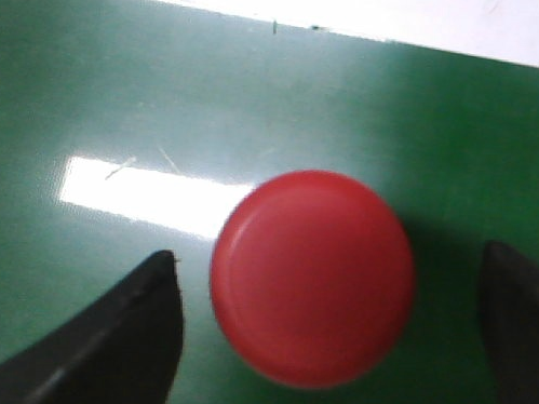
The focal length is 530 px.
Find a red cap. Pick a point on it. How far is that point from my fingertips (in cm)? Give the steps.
Where the fingertips would meet: pixel (339, 288), depth ~ 11.7 cm
Red cap: pixel (312, 278), depth ~ 10.1 cm
Ahead = object depth - fingertip depth = 10.1 - 11.7 = -1.6 cm
Right of the fingertips ~ -0.6 cm
Down from the fingertips ~ -0.6 cm
Total distance = sqrt(ahead**2 + right**2 + down**2) = sqrt((-1.6)**2 + (-0.6)**2 + (-0.6)**2) = 1.8 cm
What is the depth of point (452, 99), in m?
0.179
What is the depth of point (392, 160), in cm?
17.7
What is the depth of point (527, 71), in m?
0.180
